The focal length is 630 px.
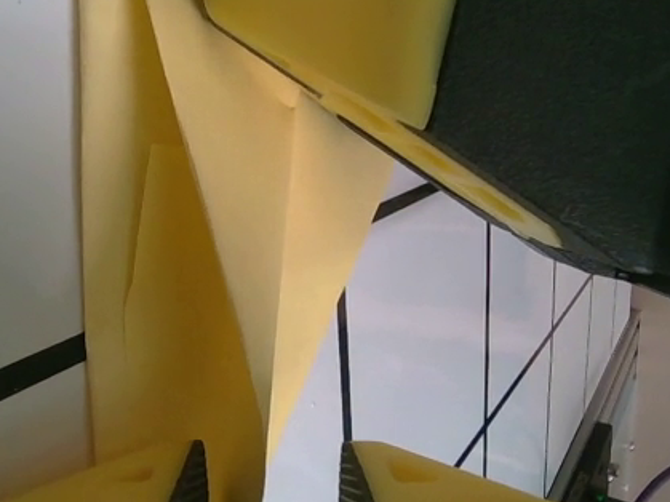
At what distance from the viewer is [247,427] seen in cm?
10.7

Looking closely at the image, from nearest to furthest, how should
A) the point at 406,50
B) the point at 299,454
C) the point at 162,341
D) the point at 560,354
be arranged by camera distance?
the point at 406,50, the point at 162,341, the point at 299,454, the point at 560,354

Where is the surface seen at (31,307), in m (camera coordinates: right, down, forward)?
(-0.038, 0.007, 0.075)

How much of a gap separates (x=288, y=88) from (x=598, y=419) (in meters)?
0.458

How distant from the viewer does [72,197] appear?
0.079 metres

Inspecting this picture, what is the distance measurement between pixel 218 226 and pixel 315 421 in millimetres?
58

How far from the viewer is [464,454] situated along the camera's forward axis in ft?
0.754

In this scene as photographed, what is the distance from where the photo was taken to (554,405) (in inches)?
13.93

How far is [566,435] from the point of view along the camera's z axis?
39.4 cm

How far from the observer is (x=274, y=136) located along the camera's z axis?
0.367 ft

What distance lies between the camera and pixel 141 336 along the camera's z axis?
90 mm

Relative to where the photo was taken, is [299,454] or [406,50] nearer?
[406,50]

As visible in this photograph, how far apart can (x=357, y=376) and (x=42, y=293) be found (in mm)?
91

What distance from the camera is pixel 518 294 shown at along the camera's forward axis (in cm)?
26.9

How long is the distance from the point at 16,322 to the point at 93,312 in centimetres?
1.1

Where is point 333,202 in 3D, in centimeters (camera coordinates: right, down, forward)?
(-0.1, -1.0, 13.3)

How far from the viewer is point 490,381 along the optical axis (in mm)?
248

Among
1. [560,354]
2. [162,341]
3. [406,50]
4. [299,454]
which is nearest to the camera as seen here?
[406,50]

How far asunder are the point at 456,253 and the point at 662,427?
0.596 metres

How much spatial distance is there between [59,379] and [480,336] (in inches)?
6.86

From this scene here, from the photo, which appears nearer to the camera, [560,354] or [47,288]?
[47,288]

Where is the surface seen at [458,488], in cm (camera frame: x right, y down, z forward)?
(1.4, 2.8, 7.7)
